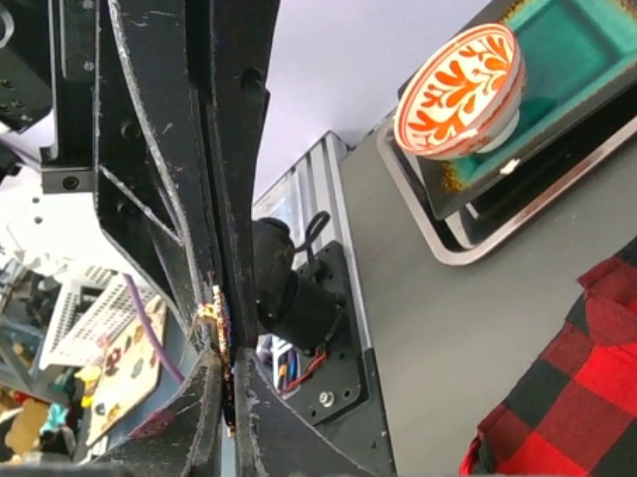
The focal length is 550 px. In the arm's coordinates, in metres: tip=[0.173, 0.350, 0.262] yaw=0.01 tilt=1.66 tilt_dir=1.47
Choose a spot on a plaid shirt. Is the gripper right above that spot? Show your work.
Plaid shirt: at (599, 411)
Spot straight below the gripper: (231, 358)
Gap right in the image: about 0.023 m
Gap up in the image: about 0.079 m (as if seen from straight overhead; perspective puts the point's pixel below the landing spot)
Image right, in the arm's axes = (cos(yaw), sin(yaw)) = (cos(0.01), sin(0.01)) = (1.000, 0.010)
Image up, in the arm's axes = (-sin(yaw), cos(yaw)) = (-0.010, 1.000)
Move = gap right * image right + gap up * image up = 0.023 * (1.000, 0.010) + 0.079 * (-0.010, 1.000) = (0.022, 0.079) m
Goal = tip + move = (0.173, 0.350) + (0.022, 0.079) = (0.195, 0.429) m
Distance to move = sqrt(0.022^2 + 0.079^2) = 0.082 m
Lined up (within 0.02 m)? 0.082 >= 0.02, so no
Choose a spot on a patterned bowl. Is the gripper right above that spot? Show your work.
Patterned bowl: at (459, 107)
Spot straight below the gripper: (231, 358)
Gap right in the image: about 0.056 m
Gap up in the image: about 0.365 m
Image right, in the arm's axes = (cos(yaw), sin(yaw)) = (cos(0.01), sin(0.01)) = (1.000, 0.010)
Image up, in the arm's axes = (-sin(yaw), cos(yaw)) = (-0.010, 1.000)
Move = gap right * image right + gap up * image up = 0.056 * (1.000, 0.010) + 0.365 * (-0.010, 1.000) = (0.052, 0.366) m
Goal = tip + move = (0.173, 0.350) + (0.052, 0.366) = (0.225, 0.716) m
Distance to move = sqrt(0.052^2 + 0.366^2) = 0.370 m
Lined up (within 0.02 m)? 0.370 >= 0.02, so no
